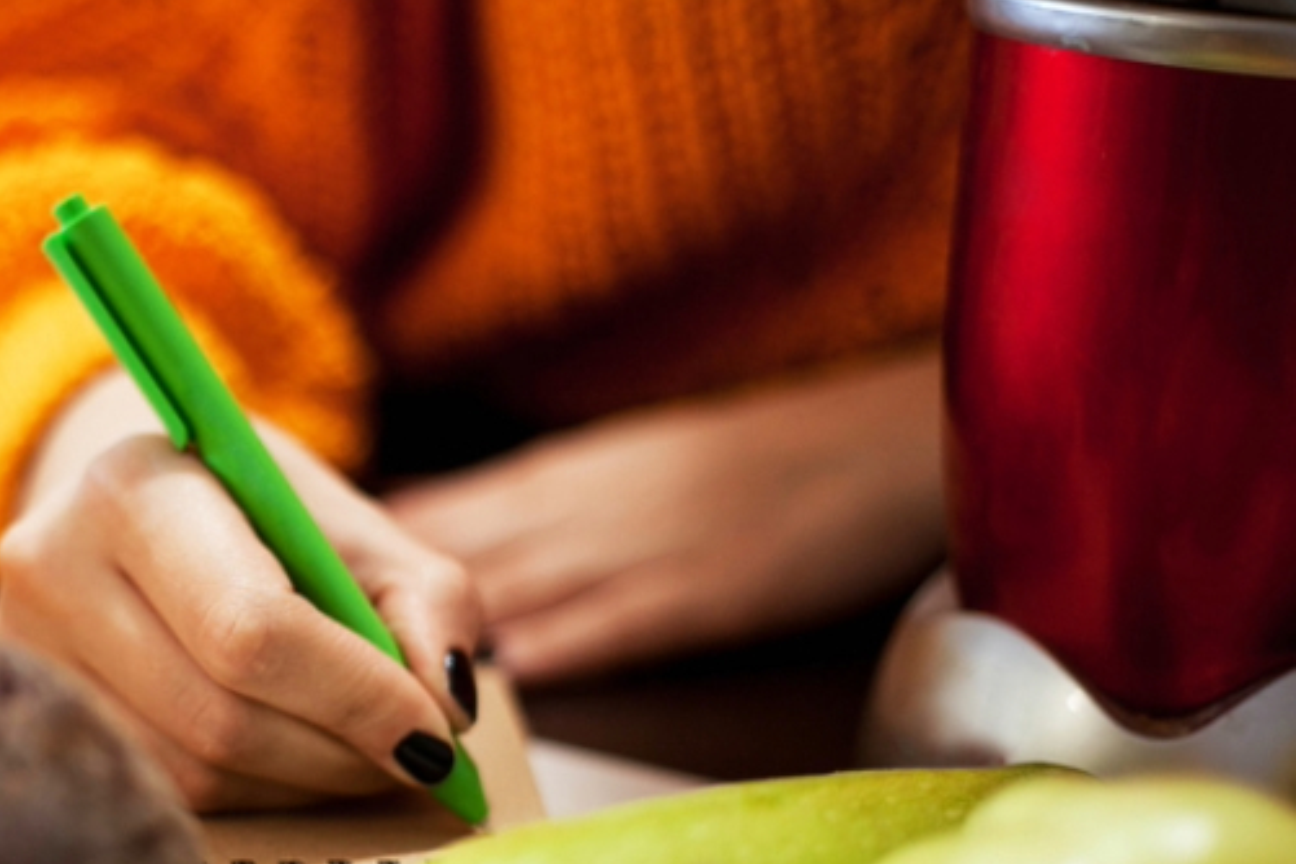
Q: Find the distance between the green pen at pixel (218,435) and the pen clip at pixel (112,322). (Unit: millimeters) Tell me briefly.
A: That's roughly 31 mm.
Q: Along the viewing direction, how far away is the pen clip in millimeters? Tell me briefly.
A: 482 mm, roughly.
Q: Distance from camera to the green pen at pixel (218,435): does it exceed 230 mm? (yes/no)
A: yes
Q: how far the surface at (627,275) from the surface at (358,800)
(Unit: millimeters) Tell me briefly.
A: Roughly 222 mm in a straight line.
Q: Could you estimate how far the surface at (627,275) is from the camera in millimeters? Tell me briefly.
A: About 695 mm.
Q: distance camera the surface at (358,800)
(Unit: millimeters) Tell me briefly.
A: Close to 516 mm.
